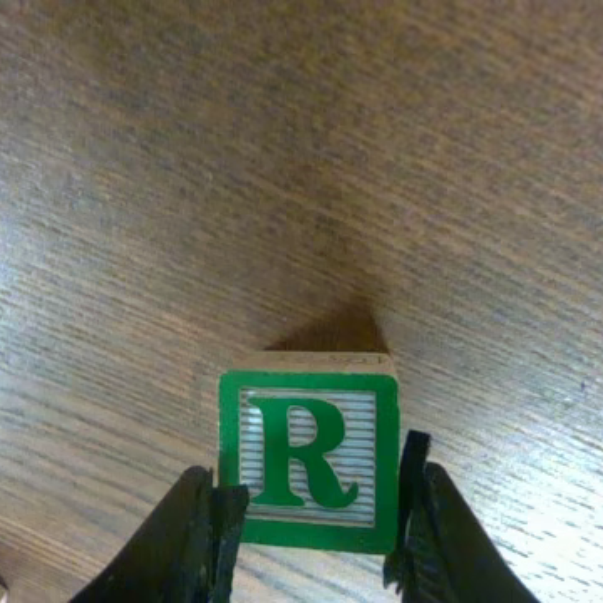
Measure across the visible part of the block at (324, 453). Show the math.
Actual size ≈ 3.0 cm
Opposite edges: (220, 453), (397, 453)
Size in pixels = 397 - 220 = 177 px
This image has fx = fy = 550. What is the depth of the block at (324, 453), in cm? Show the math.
Distance = focal length · actual size / size in pixels = 550 · 3.0 / 177 = 9.3 cm
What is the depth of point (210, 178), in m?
0.11
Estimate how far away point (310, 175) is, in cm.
10.6
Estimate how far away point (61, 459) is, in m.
0.14
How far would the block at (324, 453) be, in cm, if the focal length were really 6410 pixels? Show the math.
Distance = focal length · actual size / size in pixels = 6410 · 3.0 / 177 = 108.6 cm
